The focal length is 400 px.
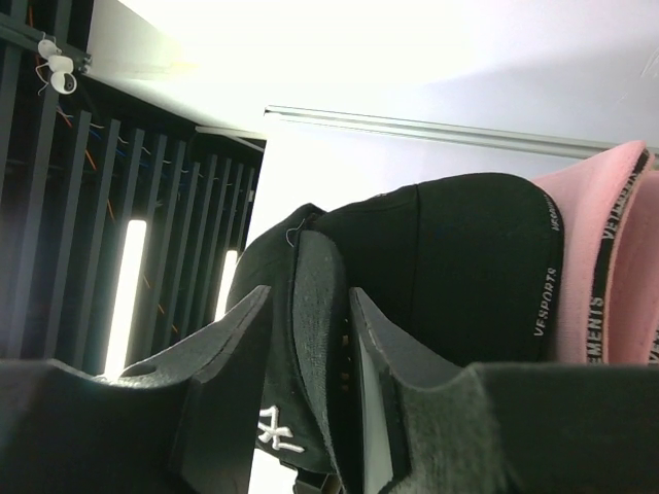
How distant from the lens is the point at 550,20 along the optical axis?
1.311ft

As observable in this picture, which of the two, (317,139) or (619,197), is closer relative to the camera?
(619,197)

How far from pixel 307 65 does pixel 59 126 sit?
151.6 cm

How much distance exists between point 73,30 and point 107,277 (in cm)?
114.6

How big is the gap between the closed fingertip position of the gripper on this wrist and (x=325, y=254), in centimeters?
2.5

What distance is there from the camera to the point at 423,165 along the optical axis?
2.927ft

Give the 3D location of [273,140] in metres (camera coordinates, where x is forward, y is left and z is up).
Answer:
(1.026, 0.136, 0.267)

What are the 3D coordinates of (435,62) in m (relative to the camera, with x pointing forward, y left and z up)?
(0.556, -0.152, 0.255)

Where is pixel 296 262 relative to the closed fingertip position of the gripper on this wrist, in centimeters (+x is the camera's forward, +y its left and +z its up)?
(3.2, 0.7, 1.1)

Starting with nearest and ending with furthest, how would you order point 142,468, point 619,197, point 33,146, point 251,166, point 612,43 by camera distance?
point 142,468 → point 619,197 → point 612,43 → point 33,146 → point 251,166

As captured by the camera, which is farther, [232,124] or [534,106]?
[232,124]

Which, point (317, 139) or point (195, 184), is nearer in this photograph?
point (317, 139)

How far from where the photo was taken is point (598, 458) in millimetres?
30

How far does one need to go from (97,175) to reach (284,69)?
152.1 centimetres

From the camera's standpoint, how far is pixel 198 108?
1.89 m

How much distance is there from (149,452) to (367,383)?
0.05 metres

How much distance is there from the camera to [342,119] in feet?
3.10

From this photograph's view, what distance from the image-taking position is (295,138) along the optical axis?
100.5 centimetres

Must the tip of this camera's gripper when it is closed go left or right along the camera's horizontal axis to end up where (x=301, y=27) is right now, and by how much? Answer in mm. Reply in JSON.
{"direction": "left", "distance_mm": 28}

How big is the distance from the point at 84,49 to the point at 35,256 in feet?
2.98

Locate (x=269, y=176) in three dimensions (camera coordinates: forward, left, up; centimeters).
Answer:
(103.0, 14.7, 17.5)

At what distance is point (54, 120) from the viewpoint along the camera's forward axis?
1.57 meters

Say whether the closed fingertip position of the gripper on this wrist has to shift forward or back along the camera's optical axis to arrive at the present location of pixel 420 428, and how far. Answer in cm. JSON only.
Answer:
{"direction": "back", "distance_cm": 9.8}

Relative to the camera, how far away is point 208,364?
3.10 inches

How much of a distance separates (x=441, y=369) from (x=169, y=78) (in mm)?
1679

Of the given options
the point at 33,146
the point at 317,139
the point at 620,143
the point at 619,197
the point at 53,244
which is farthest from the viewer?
the point at 53,244

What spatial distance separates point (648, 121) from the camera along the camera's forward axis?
60.3 cm
